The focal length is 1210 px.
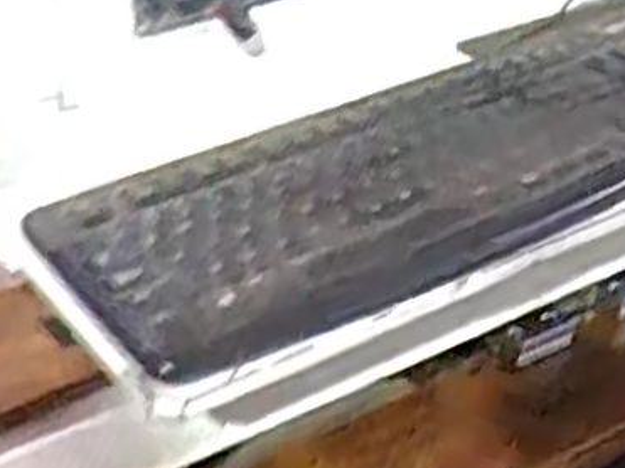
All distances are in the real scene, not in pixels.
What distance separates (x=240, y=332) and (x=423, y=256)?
0.347ft

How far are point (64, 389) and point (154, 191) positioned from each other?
4.40 inches

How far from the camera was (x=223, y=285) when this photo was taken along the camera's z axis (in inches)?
21.87

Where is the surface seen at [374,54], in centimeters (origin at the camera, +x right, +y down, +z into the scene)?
(4.5, -13.0, 88.2)

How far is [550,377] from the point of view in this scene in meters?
0.819

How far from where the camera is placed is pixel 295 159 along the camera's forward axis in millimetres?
647

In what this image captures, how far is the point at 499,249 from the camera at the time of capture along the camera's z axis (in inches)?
23.89

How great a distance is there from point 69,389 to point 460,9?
45.2cm

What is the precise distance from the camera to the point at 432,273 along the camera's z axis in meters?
0.586

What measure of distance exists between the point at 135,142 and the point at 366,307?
236 millimetres

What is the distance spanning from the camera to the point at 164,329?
541mm

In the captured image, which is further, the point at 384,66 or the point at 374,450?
the point at 384,66

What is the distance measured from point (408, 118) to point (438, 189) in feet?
0.232

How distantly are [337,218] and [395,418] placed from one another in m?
0.193

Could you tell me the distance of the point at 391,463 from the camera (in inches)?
29.66

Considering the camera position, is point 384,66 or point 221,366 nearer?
point 221,366

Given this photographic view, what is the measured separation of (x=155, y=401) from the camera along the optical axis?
1.689 ft

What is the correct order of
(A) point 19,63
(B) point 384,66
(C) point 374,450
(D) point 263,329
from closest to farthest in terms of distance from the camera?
(D) point 263,329
(A) point 19,63
(C) point 374,450
(B) point 384,66

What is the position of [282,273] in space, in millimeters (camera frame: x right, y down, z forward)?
(-14, 18, 561)

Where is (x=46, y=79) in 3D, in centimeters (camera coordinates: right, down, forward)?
(-15.6, -9.1, 69.5)

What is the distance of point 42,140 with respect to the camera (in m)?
0.714

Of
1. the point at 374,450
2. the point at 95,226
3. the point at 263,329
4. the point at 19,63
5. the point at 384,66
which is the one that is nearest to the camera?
the point at 263,329

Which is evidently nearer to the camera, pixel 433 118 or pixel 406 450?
pixel 433 118
